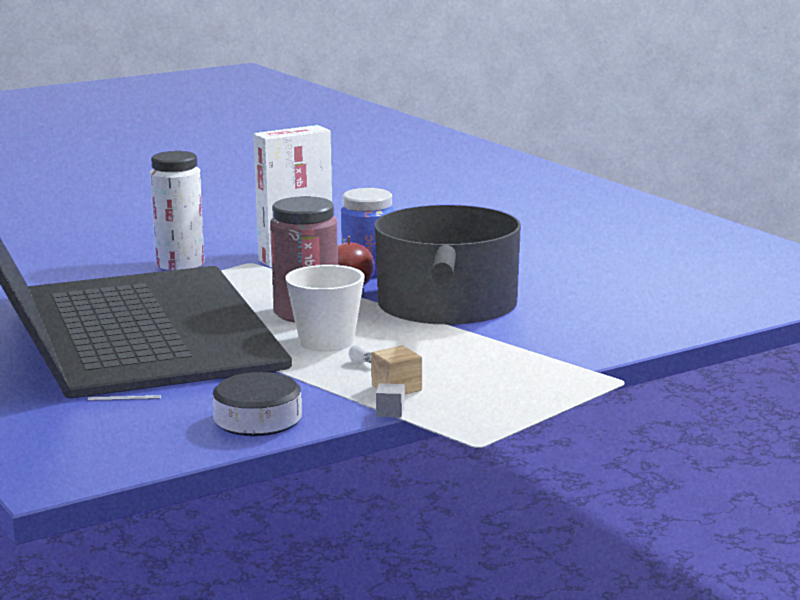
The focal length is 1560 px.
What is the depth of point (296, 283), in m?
1.714
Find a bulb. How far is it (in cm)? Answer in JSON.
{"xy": [359, 354], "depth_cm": 164.1}
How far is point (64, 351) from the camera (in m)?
1.663
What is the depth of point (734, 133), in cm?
406.4
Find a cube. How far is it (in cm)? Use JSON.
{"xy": [397, 368], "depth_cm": 155.7}
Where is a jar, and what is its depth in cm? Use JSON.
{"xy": [177, 210], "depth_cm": 193.1}
